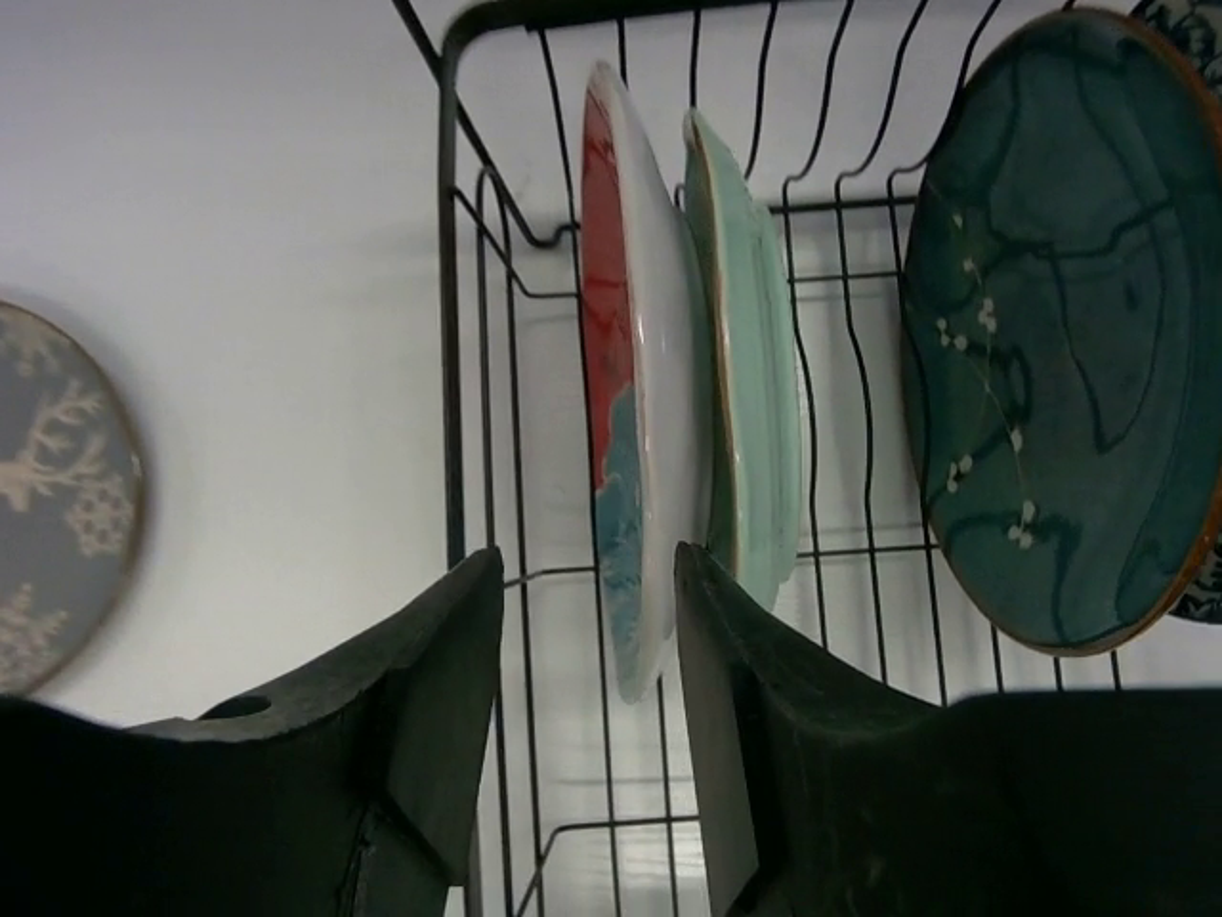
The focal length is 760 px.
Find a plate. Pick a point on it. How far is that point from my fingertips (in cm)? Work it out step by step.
Where the fingertips would meet: pixel (588, 561), depth ≈ 14.9 cm
Plate: pixel (69, 459), depth ≈ 37.0 cm
Ahead = object depth - fingertip depth = 37.0 - 14.9 = 22.1 cm
Right of the fingertips ≈ -26.5 cm
Down from the fingertips ≈ -2.1 cm
Total distance = sqrt(ahead^2 + right^2 + down^2) = sqrt(22.1^2 + (-26.5)^2 + (-2.1)^2) = 34.6 cm
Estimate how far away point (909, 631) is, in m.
0.360
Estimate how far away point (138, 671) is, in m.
0.363
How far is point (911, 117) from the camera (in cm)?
38.2
